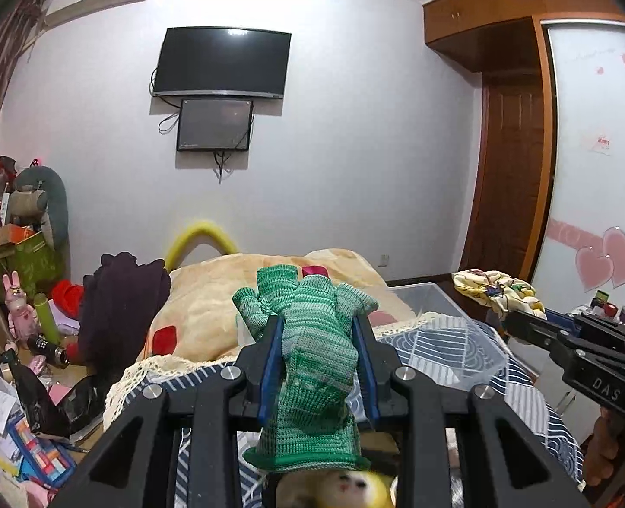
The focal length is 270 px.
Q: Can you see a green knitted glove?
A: yep
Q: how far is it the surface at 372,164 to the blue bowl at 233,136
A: not in view
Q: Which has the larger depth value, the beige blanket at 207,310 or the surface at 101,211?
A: the surface at 101,211
